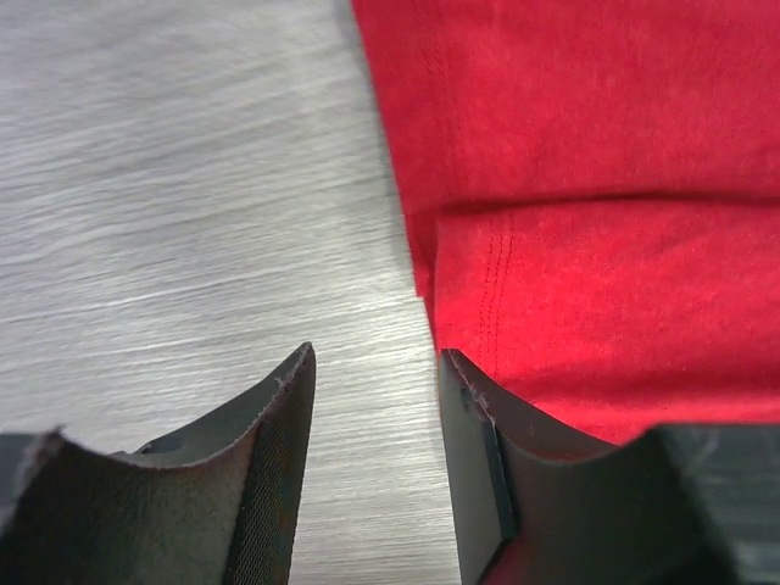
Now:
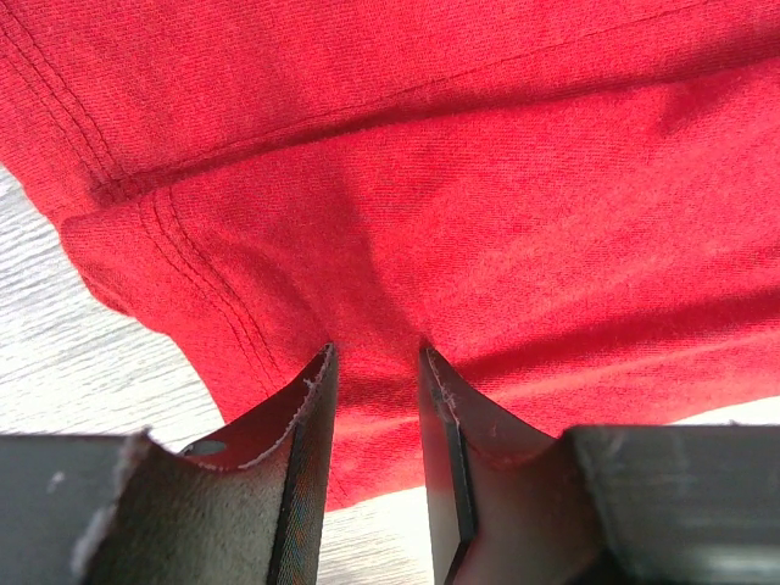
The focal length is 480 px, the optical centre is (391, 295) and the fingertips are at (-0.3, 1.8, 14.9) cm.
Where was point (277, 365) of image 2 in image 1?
[497, 352]
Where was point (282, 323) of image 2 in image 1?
[517, 321]
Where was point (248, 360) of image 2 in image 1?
[479, 344]
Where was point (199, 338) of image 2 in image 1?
[456, 319]
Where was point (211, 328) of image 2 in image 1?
[468, 313]
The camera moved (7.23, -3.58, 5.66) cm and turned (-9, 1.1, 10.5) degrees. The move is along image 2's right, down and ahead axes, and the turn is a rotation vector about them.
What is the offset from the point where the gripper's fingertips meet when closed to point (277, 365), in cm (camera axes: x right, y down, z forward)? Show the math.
Same point in image 1: (497, 352)
Lens distortion: small
Corrected for the turn = (497, 352) rotated by (9, -1.1, -10.5) degrees = (489, 257)
Parallax in x = 489 - 277 = 212 px
Pixels from centre = 489 - 391 = 98 px
Depth = (focal length * move right - pixels from centre * move ahead) / parallax = (480 * 7.23 - 98 * 5.66) / 212 = (3470.4 - 554.68) / 212 = 2915.72 / 212 = 13.8 cm
Right of the camera = (x - centre x) * depth / focal length = (277 - 391) * 13.8 / 480 = -3.3 cm
Down from the camera = (y - centre y) * depth / focal length = (365 - 295) * 13.8 / 480 = 2.0 cm
From the fingertips = (right, down, depth) - fingertips = (-3.3, 2.0, 13.8) - (-0.3, 1.8, 14.9) = (-3.0, 0.2, -1.1) cm
Between the fingers? maybe
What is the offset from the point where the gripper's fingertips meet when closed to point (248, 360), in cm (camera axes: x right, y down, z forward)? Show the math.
Same point in image 1: (479, 344)
Lens distortion: small
Corrected for the turn = (479, 344) rotated by (9, -1.1, -10.5) degrees = (470, 253)
Parallax in x = 470 - 248 = 222 px
Pixels from centre = 470 - 391 = 79 px
Depth = (focal length * move right - pixels from centre * move ahead) / parallax = (480 * 7.23 - 79 * 5.66) / 222 = (3470.4 - 447.14) / 222 = 3023.26 / 222 = 13.6 cm
Right of the camera = (x - centre x) * depth / focal length = (248 - 391) * 13.6 / 480 = -4.1 cm
Down from the camera = (y - centre y) * depth / focal length = (360 - 295) * 13.6 / 480 = 1.8 cm
From the fingertips = (right, down, depth) - fingertips = (-4.1, 1.8, 13.6) - (-0.3, 1.8, 14.9) = (-3.8, 0.0, -1.3) cm
Between the fingers? maybe
